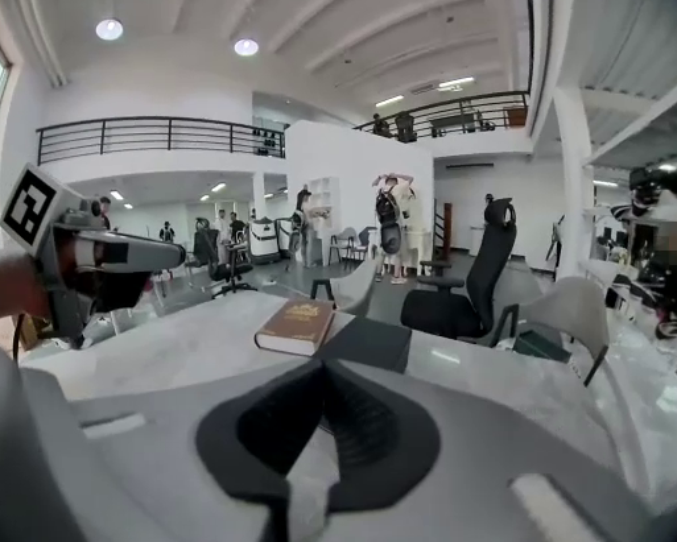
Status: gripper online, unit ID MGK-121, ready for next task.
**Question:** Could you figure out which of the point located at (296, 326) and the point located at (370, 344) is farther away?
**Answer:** The point located at (296, 326)

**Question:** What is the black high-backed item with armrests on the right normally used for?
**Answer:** It is normally used for sitting on.

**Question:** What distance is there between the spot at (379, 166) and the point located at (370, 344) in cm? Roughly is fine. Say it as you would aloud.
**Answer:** Three hundred eighty-three centimetres

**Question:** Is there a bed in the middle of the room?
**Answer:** No, there is no bed in the room.

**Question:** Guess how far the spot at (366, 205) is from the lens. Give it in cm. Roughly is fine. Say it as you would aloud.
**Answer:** Three hundred eighty-four centimetres

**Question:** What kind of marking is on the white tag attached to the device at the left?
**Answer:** A black-and-white square code

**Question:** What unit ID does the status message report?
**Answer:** The reported unit ID is MGK-121.

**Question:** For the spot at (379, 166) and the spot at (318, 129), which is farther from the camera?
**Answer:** The spot at (318, 129)

